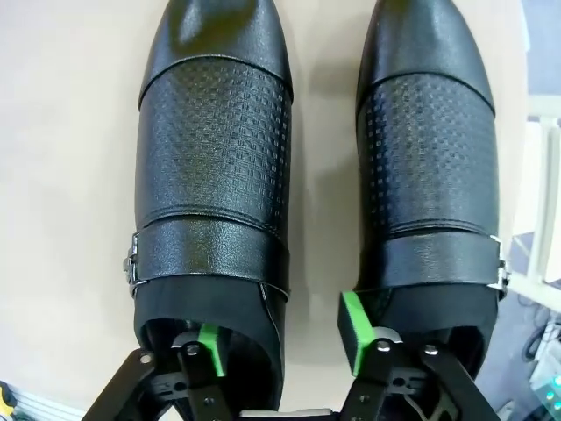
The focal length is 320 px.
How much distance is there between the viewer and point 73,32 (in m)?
0.159

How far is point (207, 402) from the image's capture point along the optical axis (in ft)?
0.254

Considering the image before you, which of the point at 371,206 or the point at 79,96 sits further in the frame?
the point at 79,96

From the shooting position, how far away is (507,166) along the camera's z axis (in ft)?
0.633

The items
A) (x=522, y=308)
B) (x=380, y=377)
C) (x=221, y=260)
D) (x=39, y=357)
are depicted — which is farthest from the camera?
(x=522, y=308)

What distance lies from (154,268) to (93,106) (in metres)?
0.139

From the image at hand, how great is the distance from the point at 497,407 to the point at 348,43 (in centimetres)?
244.1

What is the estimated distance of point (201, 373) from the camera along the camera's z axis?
0.283 ft

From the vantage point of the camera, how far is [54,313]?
0.224m

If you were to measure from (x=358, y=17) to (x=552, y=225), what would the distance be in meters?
0.565

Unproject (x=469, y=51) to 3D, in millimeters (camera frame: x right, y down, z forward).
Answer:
(104, -91, 138)

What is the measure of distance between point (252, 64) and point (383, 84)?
62mm

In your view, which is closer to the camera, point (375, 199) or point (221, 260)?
point (221, 260)

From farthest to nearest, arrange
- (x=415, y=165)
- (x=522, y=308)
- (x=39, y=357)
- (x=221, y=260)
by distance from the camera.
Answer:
(x=522, y=308)
(x=39, y=357)
(x=415, y=165)
(x=221, y=260)

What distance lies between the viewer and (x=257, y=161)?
122 mm

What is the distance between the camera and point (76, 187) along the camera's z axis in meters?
0.192

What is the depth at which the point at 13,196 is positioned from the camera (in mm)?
192

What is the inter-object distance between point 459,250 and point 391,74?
8.8cm

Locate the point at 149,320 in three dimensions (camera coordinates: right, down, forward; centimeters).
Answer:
(-4.9, 3.8, 10.5)

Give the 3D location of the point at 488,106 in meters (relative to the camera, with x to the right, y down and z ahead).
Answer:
(0.115, -0.061, 0.144)

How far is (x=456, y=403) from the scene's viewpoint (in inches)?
2.73

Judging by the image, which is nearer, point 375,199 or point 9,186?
point 375,199

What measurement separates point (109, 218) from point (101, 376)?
17.0cm
